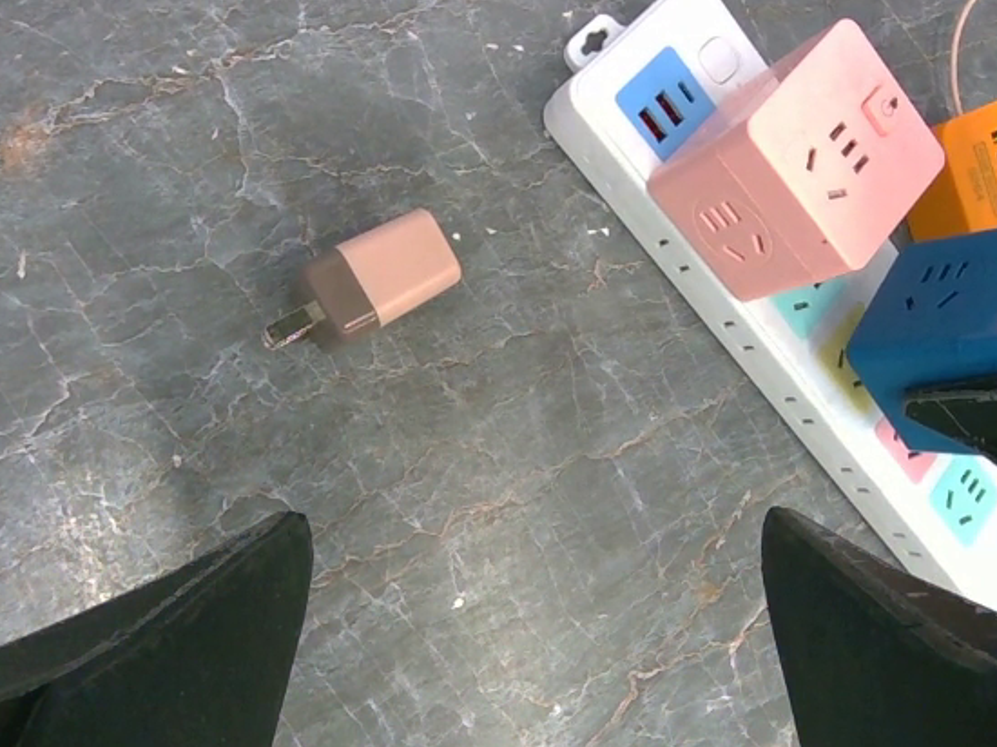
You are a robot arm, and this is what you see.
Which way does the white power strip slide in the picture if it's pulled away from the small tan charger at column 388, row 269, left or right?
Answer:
Right.
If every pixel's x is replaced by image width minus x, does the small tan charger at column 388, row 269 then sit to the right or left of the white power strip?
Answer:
Right.
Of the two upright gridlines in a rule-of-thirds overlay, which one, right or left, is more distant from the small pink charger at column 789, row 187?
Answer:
Left.
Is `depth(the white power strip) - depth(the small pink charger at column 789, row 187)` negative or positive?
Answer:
Positive.
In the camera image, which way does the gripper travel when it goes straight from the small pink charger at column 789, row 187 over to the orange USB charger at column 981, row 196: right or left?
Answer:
Right.
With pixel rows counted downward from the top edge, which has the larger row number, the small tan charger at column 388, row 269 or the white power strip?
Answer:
The white power strip.
